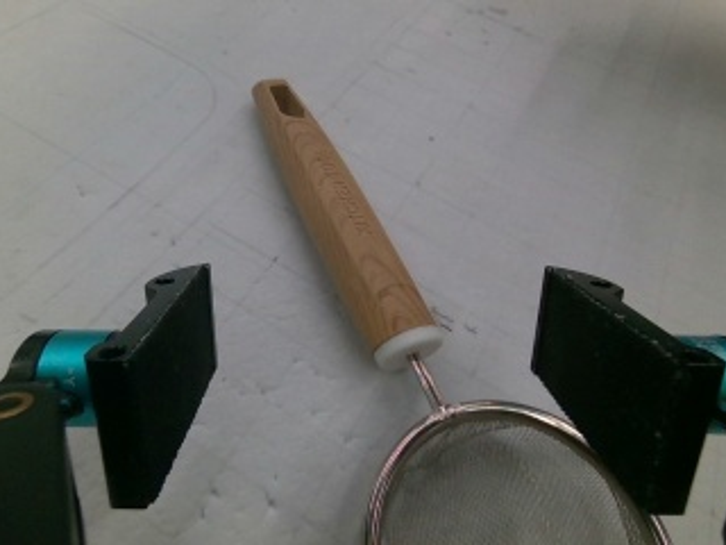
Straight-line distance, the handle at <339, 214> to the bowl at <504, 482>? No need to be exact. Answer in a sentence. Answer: It comes to 9 cm.
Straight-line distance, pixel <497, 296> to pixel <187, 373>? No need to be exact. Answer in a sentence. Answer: It comes to 11 cm.
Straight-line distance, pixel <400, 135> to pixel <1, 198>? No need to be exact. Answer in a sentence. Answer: It comes to 15 cm.
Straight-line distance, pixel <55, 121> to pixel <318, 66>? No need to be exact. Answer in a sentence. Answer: It comes to 11 cm.
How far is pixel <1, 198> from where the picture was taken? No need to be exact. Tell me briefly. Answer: Maybe 15 cm.
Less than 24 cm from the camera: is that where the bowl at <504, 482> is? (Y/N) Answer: Y.
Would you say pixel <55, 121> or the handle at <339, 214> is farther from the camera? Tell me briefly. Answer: Farther: pixel <55, 121>
